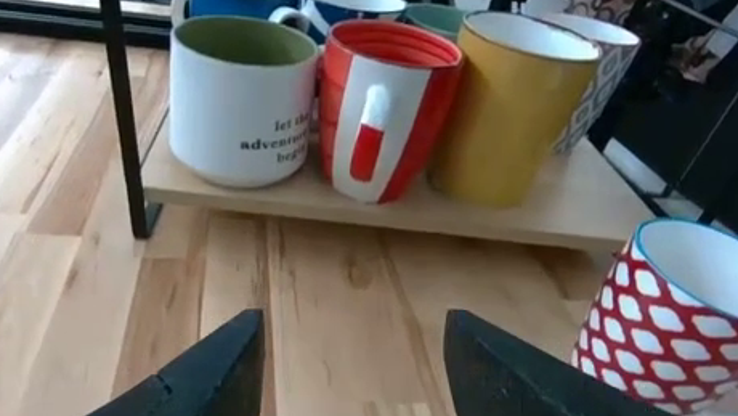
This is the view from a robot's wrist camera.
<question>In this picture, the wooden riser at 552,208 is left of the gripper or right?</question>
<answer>right</answer>
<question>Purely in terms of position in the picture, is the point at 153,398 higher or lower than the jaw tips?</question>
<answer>lower</answer>
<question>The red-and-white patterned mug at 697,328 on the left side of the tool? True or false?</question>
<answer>false</answer>
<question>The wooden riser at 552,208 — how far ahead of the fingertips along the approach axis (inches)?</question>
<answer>11.7 inches</answer>
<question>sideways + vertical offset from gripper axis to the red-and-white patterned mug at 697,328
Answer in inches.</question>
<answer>right: 6.8 inches, down: 2.6 inches</answer>
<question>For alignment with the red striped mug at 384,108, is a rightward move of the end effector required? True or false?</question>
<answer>true</answer>
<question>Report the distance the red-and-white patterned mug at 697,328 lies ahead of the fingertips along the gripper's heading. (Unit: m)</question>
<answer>0.122 meters</answer>
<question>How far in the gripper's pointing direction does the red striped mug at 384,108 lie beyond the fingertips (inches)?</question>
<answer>8.2 inches</answer>
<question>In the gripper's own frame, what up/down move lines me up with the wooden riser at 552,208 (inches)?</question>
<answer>down: 2.2 inches</answer>
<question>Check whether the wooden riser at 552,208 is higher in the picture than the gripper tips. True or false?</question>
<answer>true</answer>
